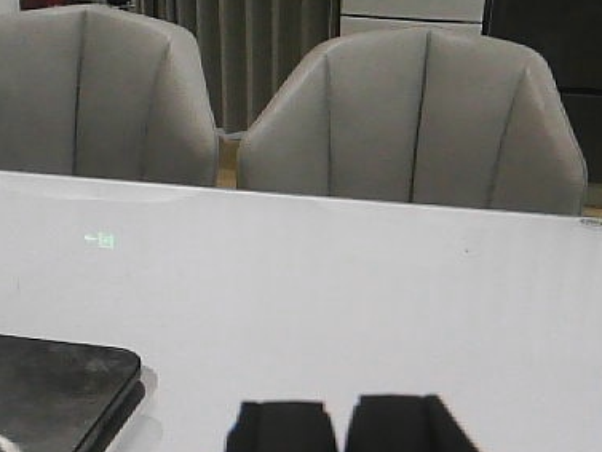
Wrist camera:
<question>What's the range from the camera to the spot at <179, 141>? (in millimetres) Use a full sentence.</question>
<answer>Along the camera's viewing axis, the spot at <179, 141> is 1142 mm out.</answer>
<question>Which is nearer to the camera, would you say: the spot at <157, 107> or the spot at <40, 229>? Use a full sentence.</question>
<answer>Of the spot at <157, 107> and the spot at <40, 229>, the shallower in depth is the spot at <40, 229>.</answer>
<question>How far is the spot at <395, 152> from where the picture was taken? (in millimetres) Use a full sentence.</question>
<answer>In camera coordinates, the spot at <395, 152> has a depth of 1188 mm.</answer>
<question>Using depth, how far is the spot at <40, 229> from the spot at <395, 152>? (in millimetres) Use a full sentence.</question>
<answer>The distance of the spot at <40, 229> from the spot at <395, 152> is about 579 mm.</answer>
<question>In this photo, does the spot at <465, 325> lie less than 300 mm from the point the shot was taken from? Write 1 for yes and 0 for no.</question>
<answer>0</answer>
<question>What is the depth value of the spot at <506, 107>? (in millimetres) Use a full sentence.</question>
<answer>The camera depth at the spot at <506, 107> is 1116 mm.</answer>
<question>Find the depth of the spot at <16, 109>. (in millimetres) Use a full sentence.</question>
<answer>The spot at <16, 109> is at a depth of 1244 mm.</answer>
